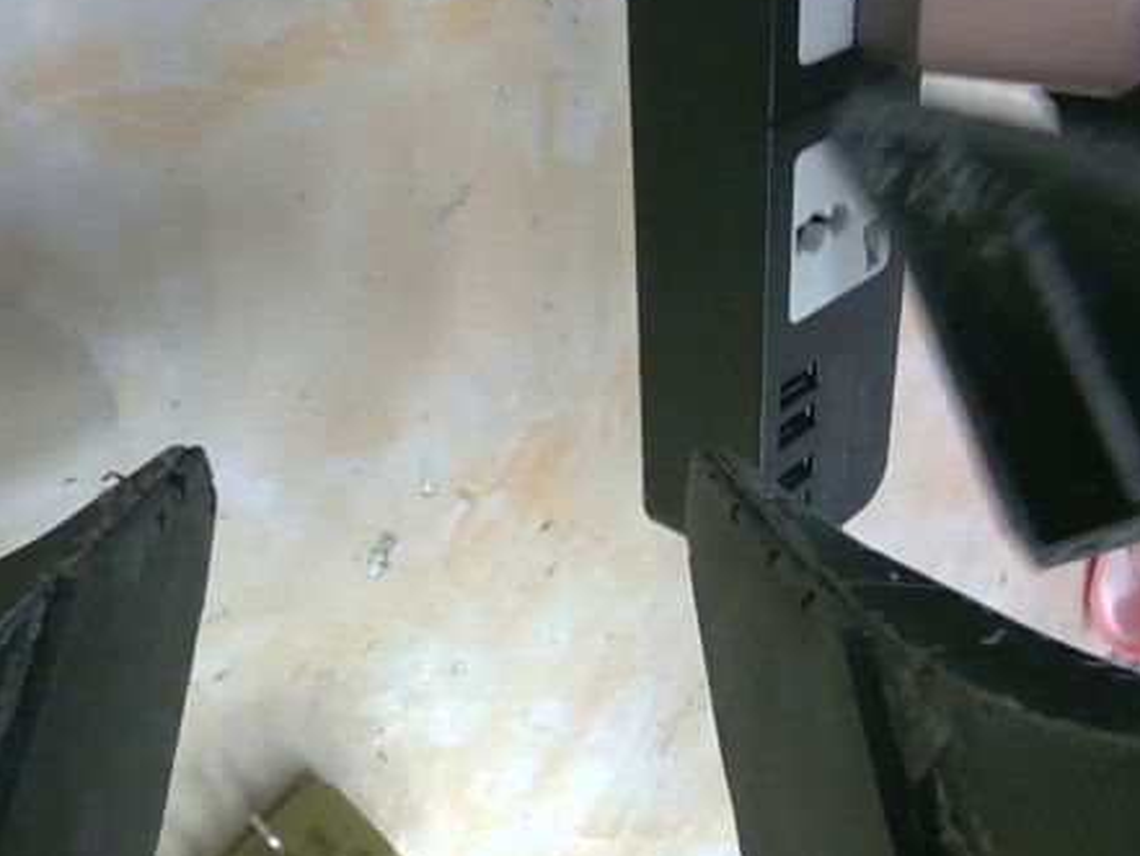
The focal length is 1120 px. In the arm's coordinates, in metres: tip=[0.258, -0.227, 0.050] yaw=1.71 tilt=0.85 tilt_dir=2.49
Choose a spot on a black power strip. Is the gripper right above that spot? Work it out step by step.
Black power strip: pixel (769, 365)
Spot straight below the gripper: (292, 395)
Gap right in the picture ≈ 0.086 m
Gap up in the picture ≈ -0.006 m, ignoring height (the point only appears above the landing spot because of the viewpoint)
Picture right, in the arm's axes = (cos(yaw), sin(yaw)) = (cos(1.71), sin(1.71)) = (-0.139, 0.990)
Picture up, in the arm's axes = (-sin(yaw), cos(yaw)) = (-0.990, -0.139)
Move = gap right × picture right + gap up × picture up = 0.086 × (-0.139, 0.990) + (-0.006) × (-0.990, -0.139) = (-0.006, 0.086) m
Target = tip + move = (0.258, -0.227) + (-0.006, 0.086) = (0.252, -0.141) m
Length of the move = √((-0.006)² + 0.086²) = 0.086 m
Lined up (within 0.02 m)? 0.086 ≥ 0.02, so no
